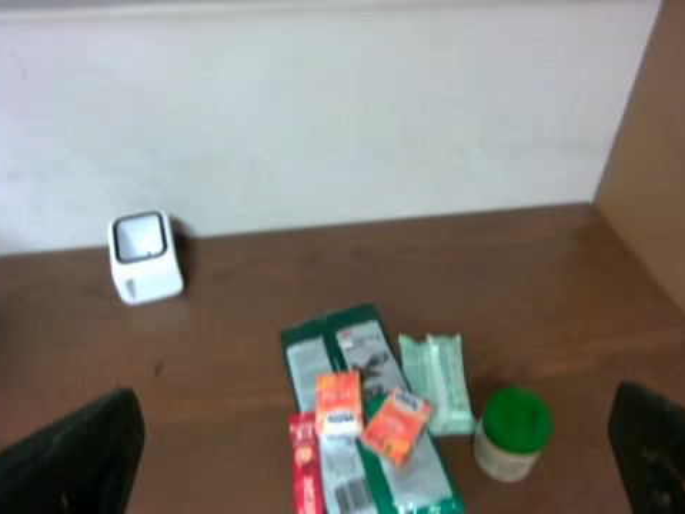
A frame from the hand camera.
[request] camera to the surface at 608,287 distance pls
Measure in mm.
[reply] About 698 mm.
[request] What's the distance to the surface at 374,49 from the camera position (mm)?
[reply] Somewhere near 635 mm.
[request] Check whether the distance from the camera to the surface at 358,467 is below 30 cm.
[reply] No
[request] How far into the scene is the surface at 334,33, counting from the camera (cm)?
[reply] 61.6 cm from the camera.
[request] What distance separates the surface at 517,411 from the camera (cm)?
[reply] It's about 46.4 cm away.
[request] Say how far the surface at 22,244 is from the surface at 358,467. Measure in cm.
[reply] 67.6 cm
